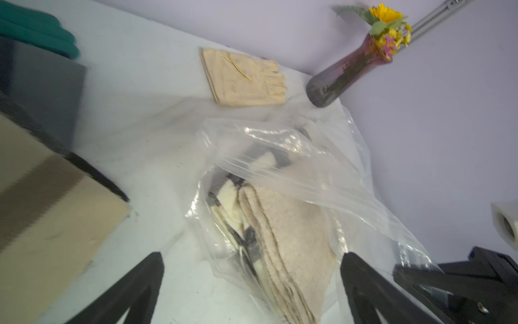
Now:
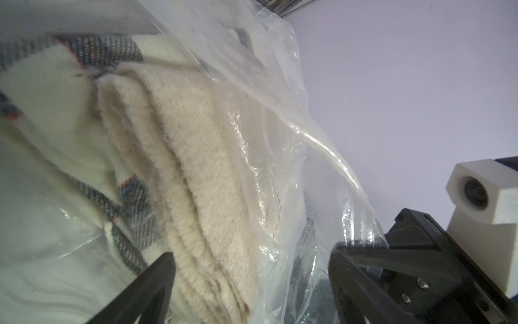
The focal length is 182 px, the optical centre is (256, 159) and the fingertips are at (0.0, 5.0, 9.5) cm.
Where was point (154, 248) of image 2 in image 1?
[258, 262]
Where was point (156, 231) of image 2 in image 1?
[259, 253]
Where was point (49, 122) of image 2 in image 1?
[226, 206]
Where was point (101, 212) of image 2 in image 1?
[237, 242]
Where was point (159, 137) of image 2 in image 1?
[259, 209]
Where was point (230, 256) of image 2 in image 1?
[298, 275]
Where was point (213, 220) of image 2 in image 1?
[286, 251]
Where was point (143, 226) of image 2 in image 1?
[253, 250]
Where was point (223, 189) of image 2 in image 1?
[291, 234]
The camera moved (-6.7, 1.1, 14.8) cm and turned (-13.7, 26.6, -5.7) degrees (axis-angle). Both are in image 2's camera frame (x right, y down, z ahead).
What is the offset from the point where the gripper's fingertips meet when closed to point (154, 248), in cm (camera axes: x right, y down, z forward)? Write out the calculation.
Same point in image 1: (258, 262)
Lens distortion: small, but non-square pixels can throw off triangulation
Depth ≈ 14.5 cm
Right of the camera ≈ -8.1 cm
Down from the camera ≈ 6.7 cm
From the fingertips = (right, down, depth) - fingertips = (-8.1, 6.7, 14.5) - (0.0, 5.0, 9.5) = (-8.1, 1.7, 5.0) cm
Is that point where the fingertips would close? no
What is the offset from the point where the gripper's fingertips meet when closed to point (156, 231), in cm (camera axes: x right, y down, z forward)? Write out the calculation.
Same point in image 1: (259, 253)
Lens distortion: small, but non-square pixels can throw off triangulation
Depth ≈ 14.3 cm
Right of the camera ≈ -7.9 cm
Down from the camera ≈ 5.3 cm
From the fingertips = (right, down, depth) - fingertips = (-7.9, 5.3, 14.3) - (0.0, 5.0, 9.5) = (-7.9, 0.3, 4.8) cm
Is that point where the fingertips would close? no
